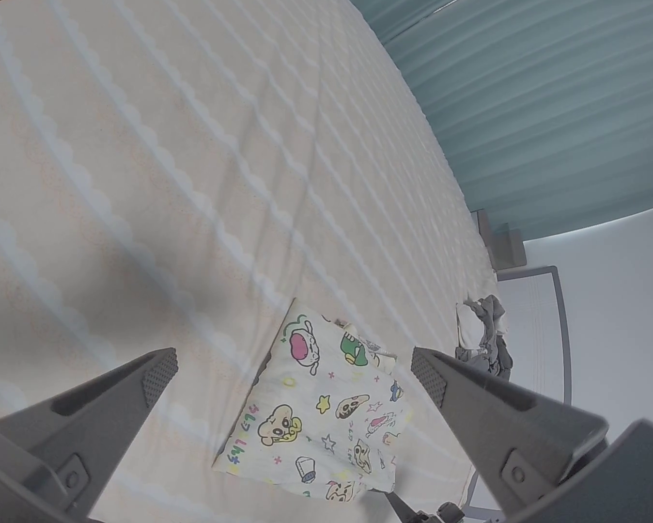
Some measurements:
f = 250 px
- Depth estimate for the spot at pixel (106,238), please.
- 15.5 centimeters
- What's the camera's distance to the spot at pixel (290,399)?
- 23.2 centimeters
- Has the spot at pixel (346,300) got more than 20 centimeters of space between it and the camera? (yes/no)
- yes
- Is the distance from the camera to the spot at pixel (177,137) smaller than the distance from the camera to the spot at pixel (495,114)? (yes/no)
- yes
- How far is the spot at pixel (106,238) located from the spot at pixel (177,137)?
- 12.5 centimeters
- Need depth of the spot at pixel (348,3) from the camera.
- 70.5 centimeters
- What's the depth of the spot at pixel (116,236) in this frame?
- 16.2 centimeters
